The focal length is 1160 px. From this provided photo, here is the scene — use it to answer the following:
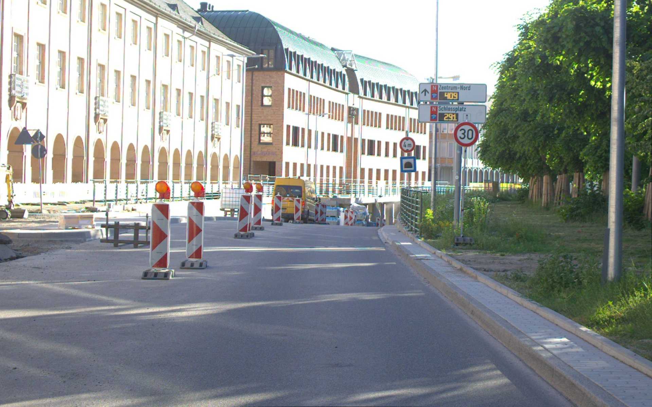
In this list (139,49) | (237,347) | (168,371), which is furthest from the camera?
(139,49)

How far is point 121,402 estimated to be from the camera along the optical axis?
8.20m

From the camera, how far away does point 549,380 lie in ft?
30.3

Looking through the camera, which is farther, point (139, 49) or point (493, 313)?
point (139, 49)

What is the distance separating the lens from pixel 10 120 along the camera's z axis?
175ft

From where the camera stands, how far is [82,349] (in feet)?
34.8

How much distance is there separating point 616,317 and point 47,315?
628 cm

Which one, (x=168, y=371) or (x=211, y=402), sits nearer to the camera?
(x=211, y=402)

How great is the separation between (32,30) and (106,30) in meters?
12.3

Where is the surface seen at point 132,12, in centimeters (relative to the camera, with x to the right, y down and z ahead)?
(-1212, -1176, 7367)

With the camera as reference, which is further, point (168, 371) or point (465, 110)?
point (465, 110)

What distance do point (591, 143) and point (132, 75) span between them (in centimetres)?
3559

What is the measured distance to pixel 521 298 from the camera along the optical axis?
14405mm

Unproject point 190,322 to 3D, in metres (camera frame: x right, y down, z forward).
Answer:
(-1.46, 1.35, 12.80)

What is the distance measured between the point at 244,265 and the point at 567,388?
13081mm

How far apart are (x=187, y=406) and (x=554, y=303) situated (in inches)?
255

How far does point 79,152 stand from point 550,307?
176 feet

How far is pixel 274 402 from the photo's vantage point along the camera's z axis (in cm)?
830

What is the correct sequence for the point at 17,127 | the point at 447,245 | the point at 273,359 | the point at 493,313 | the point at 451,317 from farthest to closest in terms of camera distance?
the point at 17,127, the point at 447,245, the point at 451,317, the point at 493,313, the point at 273,359

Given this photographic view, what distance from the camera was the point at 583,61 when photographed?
35.8m

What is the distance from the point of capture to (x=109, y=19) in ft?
225

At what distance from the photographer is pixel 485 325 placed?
12.9 metres

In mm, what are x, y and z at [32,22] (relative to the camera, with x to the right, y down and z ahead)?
(-13939, -8403, 55751)
